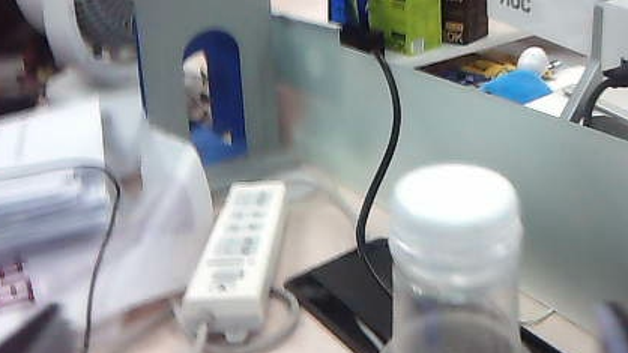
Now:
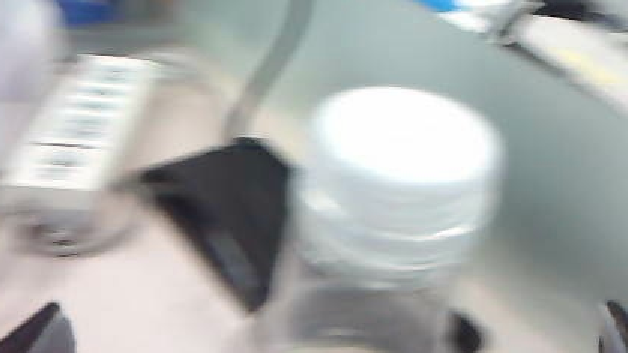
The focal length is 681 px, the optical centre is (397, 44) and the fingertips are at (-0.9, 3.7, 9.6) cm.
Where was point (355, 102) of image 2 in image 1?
[419, 177]
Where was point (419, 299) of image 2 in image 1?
[492, 314]
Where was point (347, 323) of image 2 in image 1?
out of view
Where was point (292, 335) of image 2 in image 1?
out of view
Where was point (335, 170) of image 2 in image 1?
[404, 219]
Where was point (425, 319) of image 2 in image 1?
[503, 332]
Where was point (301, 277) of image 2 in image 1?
[411, 314]
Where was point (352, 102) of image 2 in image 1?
[417, 178]
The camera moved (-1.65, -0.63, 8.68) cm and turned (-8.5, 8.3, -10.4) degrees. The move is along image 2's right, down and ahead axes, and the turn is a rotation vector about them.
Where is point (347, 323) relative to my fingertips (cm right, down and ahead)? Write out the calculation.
Match in image 1: out of view, so can't triangulate
Depth ≈ 14.5 cm
Right of the camera = (x - centre x) * depth / focal length = (347 - 397) * 14.5 / 681 = -1.1 cm
Down from the camera = (y - centre y) * depth / focal length = (323 - 44) * 14.5 / 681 = 5.9 cm
From the fingertips = (right, down, depth) - fingertips = (-1.1, 5.9, 14.5) - (-0.9, 3.7, 9.6) = (-0.2, 2.2, 4.9) cm
Between the fingers? no
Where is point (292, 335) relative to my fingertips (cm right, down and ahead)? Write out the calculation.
Match in image 1: out of view, so can't triangulate
Depth ≈ 15.8 cm
Right of the camera = (x - centre x) * depth / focal length = (292 - 397) * 15.8 / 681 = -2.4 cm
Down from the camera = (y - centre y) * depth / focal length = (335 - 44) * 15.8 / 681 = 6.8 cm
From the fingertips = (right, down, depth) - fingertips = (-2.4, 6.8, 15.8) - (-0.9, 3.7, 9.6) = (-1.5, 3.1, 6.2) cm
Between the fingers? no
